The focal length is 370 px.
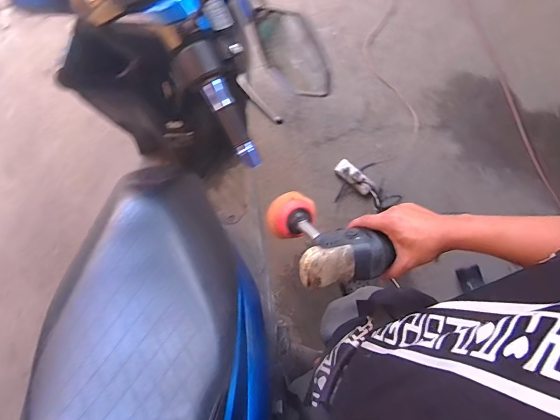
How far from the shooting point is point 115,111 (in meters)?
0.956

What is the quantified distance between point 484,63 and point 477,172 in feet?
1.536

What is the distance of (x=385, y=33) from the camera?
158.2 cm

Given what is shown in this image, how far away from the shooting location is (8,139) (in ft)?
4.970

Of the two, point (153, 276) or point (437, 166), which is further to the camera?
point (437, 166)

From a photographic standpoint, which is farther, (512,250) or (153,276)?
(153,276)

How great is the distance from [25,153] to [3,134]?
5.31 inches

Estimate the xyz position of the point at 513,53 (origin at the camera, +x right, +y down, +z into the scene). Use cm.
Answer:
(95.1, -63.8, 151.9)

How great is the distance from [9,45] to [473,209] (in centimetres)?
202.4

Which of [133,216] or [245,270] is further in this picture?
[245,270]

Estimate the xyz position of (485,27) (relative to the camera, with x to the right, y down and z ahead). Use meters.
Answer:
(0.929, -0.825, 1.688)

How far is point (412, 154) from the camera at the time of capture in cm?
148.7

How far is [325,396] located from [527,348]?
14.17 inches

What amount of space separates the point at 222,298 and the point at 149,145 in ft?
2.479

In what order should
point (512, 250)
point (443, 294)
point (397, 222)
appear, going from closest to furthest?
point (512, 250) < point (397, 222) < point (443, 294)

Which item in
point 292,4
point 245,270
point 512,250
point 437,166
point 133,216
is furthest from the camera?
point 292,4

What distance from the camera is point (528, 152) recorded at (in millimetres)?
1450

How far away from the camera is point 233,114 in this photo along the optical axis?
60.7 cm

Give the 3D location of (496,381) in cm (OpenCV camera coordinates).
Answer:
(14.0, 11.1, 24.2)

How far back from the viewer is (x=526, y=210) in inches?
53.39

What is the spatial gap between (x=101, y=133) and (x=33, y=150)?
27.4cm

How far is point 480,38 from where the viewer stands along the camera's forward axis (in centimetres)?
163.4

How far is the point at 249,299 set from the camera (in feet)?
2.521
